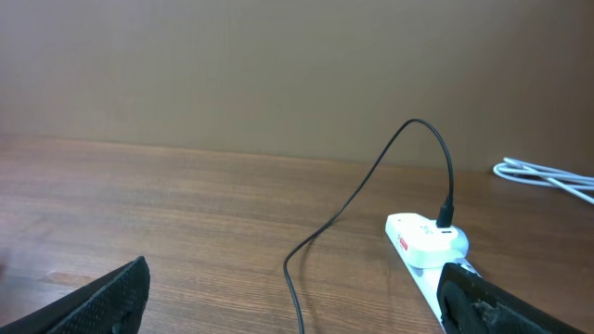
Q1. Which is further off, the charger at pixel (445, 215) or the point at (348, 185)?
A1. The point at (348, 185)

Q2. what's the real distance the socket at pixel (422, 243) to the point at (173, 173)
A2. 17.5 inches

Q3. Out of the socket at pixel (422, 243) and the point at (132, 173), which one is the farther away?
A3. The point at (132, 173)

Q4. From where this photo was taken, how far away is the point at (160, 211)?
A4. 17.6 inches

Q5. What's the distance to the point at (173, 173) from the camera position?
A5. 22.1 inches

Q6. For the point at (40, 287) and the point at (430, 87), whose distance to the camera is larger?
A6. The point at (430, 87)

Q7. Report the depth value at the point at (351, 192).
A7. 20.1 inches

